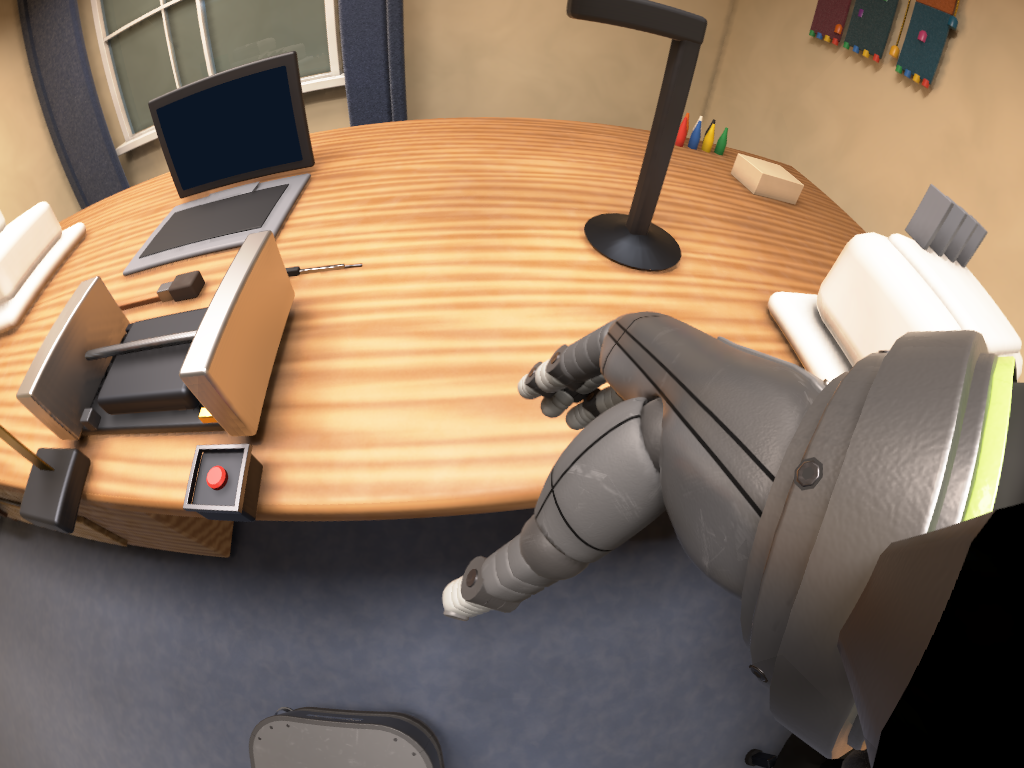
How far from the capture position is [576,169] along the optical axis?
0.88m

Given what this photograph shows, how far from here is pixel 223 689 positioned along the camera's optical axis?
72.0cm

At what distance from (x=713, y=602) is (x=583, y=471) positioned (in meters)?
1.30

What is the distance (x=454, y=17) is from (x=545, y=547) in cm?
243.6

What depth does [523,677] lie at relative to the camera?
880 mm

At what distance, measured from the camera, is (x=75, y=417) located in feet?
1.10

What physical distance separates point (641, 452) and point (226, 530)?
136.0 centimetres

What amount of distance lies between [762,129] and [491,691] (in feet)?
8.97

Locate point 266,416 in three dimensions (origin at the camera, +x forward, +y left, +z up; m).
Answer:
(0.425, 0.300, -0.040)

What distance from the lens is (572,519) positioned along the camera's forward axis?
0.261 feet

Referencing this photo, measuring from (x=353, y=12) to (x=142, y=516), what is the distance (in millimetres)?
2156

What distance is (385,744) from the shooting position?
571 mm

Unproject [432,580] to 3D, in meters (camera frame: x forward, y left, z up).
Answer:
(1.032, 0.227, -0.560)

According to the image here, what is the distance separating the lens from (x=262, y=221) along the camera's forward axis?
25.90 inches

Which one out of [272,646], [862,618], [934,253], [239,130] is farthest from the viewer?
[272,646]

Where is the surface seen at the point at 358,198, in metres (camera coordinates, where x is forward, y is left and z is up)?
(0.742, 0.325, 0.393)

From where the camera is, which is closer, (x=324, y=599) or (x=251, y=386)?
(x=251, y=386)

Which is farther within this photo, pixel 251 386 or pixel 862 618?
pixel 251 386

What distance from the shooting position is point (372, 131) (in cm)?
102.5

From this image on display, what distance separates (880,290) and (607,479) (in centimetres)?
60.6

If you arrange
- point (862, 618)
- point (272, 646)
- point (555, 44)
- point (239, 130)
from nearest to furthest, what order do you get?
point (862, 618) → point (239, 130) → point (272, 646) → point (555, 44)

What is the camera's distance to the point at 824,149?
4.001ft

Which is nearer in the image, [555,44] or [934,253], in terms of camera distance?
[934,253]
